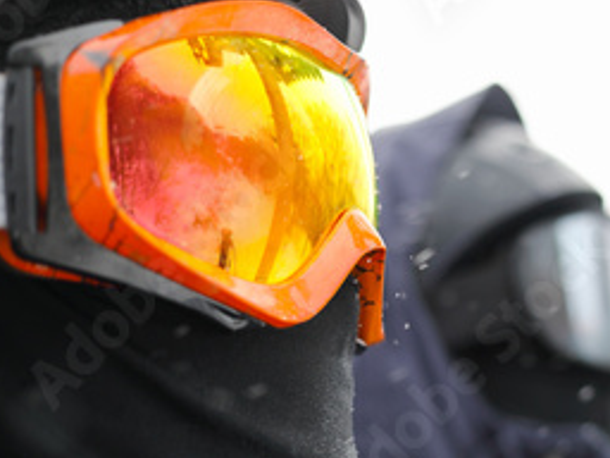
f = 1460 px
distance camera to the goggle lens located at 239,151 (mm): 509
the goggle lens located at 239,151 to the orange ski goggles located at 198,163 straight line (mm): 15
